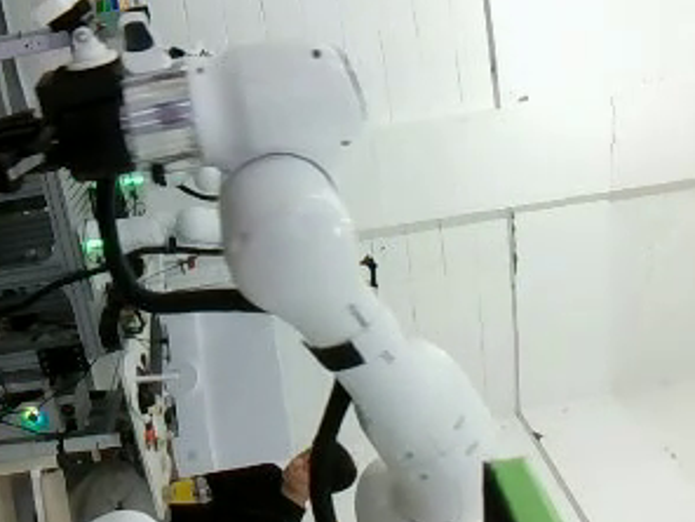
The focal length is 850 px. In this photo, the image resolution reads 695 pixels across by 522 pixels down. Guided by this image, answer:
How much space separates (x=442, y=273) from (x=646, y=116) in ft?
4.500

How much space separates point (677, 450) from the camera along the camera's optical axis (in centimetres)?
416.0

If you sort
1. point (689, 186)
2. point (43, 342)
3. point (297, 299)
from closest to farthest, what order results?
point (297, 299)
point (43, 342)
point (689, 186)

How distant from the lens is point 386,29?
13.481 ft

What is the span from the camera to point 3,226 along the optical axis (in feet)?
7.959

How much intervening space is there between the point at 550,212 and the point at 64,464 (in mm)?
2784

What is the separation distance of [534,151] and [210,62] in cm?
387.8

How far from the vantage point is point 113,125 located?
604 mm

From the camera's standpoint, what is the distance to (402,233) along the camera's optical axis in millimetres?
4435

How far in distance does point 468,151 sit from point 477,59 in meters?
0.471

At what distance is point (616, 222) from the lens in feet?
14.511

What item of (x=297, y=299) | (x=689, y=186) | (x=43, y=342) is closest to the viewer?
(x=297, y=299)

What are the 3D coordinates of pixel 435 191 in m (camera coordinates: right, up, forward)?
(0.460, 0.356, 4.399)

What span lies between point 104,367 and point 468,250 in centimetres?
243.1

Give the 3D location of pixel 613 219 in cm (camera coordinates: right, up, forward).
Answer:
(143.1, 21.8, 442.4)

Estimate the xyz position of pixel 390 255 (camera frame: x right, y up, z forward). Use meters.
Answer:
(0.230, 0.031, 4.471)

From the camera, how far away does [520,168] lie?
435.7cm

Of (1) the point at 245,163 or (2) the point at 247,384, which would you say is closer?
(1) the point at 245,163

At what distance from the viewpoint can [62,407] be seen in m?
2.628

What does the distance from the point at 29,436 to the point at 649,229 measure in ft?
10.883

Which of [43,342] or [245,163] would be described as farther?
[43,342]

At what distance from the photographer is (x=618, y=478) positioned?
13.324ft

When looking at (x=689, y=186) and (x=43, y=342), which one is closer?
(x=43, y=342)
